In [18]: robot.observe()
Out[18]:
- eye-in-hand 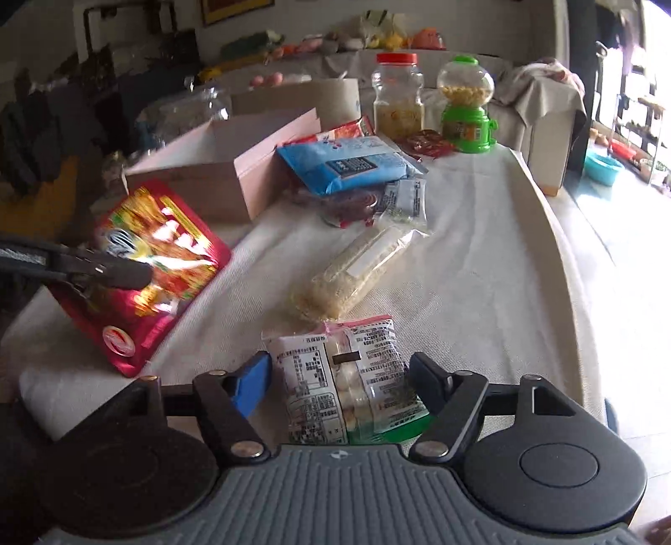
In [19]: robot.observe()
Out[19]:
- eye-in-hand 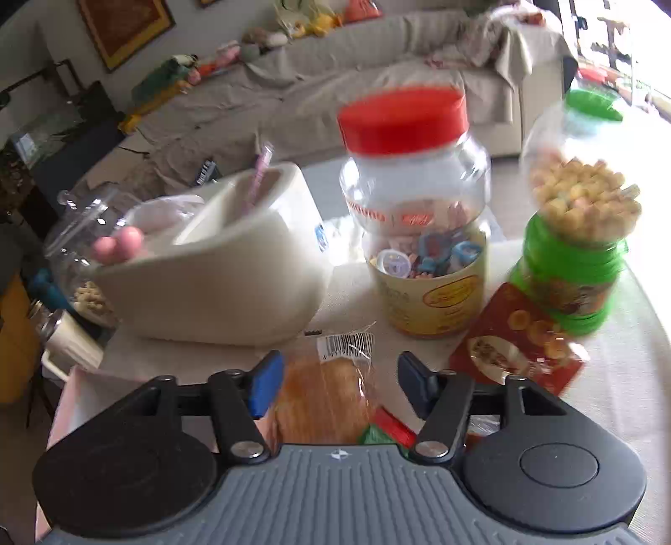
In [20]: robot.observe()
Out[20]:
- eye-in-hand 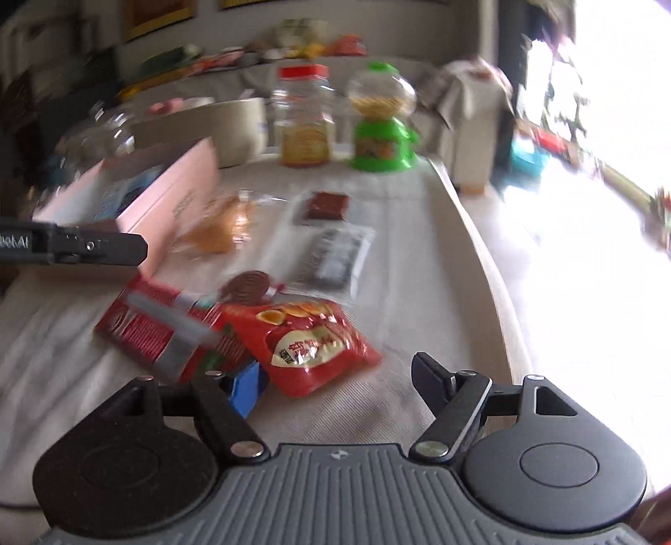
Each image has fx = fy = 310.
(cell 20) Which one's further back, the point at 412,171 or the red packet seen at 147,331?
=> the point at 412,171
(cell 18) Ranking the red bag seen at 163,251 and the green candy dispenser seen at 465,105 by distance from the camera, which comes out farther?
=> the green candy dispenser
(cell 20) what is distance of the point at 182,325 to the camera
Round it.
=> 18 centimeters
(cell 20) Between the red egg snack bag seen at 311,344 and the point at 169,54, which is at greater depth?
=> the point at 169,54
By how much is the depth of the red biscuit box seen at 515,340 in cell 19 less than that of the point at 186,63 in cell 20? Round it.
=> 143 centimeters
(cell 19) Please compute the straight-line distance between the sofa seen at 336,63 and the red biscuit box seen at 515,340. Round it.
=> 175 centimeters
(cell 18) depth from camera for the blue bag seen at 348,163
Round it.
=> 30 centimeters
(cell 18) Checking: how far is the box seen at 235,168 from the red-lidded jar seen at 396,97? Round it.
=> 29 centimeters
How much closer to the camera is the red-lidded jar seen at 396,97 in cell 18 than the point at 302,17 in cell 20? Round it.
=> 115 centimeters
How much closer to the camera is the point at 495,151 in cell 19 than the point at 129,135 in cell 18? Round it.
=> 45 centimeters
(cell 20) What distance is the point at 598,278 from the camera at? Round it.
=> 104 centimeters
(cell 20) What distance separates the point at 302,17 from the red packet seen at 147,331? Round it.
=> 232 centimeters
